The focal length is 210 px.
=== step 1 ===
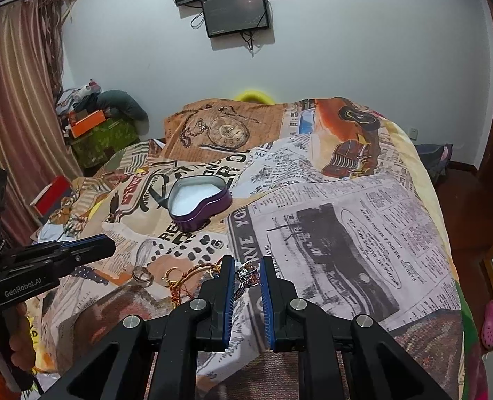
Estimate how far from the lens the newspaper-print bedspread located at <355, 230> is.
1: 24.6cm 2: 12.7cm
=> 1
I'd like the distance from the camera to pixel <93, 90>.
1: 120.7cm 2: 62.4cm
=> 1
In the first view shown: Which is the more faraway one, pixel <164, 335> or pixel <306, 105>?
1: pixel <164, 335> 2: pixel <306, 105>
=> 2
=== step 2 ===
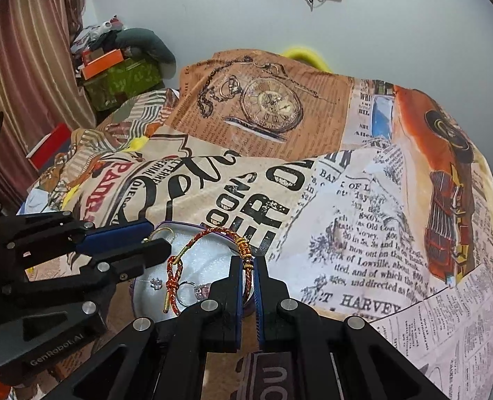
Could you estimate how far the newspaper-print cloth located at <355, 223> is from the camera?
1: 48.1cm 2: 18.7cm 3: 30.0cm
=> 2
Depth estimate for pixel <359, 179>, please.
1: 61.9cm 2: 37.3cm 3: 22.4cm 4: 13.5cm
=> 3
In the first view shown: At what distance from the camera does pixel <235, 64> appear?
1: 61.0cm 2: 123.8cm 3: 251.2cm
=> 2
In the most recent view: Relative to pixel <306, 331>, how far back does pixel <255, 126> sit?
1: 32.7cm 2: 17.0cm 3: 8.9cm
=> 1
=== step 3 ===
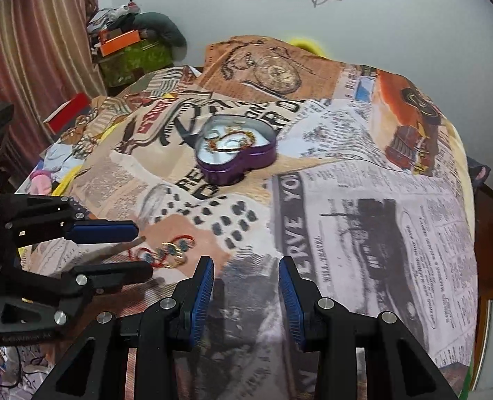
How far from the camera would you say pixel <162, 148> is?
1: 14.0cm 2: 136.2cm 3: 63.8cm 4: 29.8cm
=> 4
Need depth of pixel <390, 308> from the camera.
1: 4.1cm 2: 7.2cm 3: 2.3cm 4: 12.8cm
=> 4
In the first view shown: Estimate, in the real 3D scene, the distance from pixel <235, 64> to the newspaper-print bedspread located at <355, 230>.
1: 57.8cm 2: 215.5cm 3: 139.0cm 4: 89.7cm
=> 3
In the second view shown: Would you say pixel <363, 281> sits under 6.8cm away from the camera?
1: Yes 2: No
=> 2
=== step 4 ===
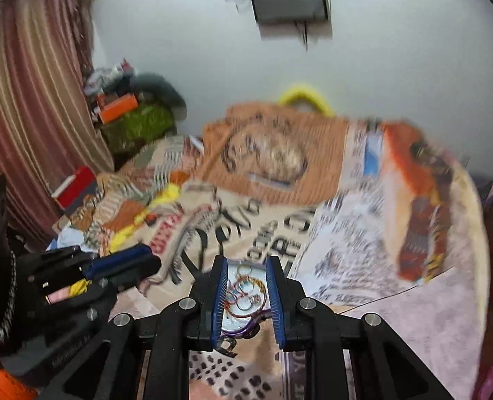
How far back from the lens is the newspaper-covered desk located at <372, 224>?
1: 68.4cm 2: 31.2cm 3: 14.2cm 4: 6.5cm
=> 2
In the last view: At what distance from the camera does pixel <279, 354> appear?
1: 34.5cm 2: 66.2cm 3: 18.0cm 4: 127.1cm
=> 3
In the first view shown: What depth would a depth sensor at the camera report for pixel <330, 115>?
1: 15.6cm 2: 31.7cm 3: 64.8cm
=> 3
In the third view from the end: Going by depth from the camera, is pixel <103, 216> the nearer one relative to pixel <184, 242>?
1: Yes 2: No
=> 2
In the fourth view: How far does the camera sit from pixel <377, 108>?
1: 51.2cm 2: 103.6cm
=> 2
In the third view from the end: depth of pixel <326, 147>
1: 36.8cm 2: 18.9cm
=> 1
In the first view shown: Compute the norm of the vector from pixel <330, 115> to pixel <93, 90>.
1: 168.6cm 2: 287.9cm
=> 1
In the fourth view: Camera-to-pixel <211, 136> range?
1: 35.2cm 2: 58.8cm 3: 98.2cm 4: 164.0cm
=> 2
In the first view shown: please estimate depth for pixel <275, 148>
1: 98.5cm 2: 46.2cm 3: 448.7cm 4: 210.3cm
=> 2
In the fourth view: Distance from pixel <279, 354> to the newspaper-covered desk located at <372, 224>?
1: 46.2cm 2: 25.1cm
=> 2
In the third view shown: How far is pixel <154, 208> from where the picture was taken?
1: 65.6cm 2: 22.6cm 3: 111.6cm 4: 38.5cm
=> 2
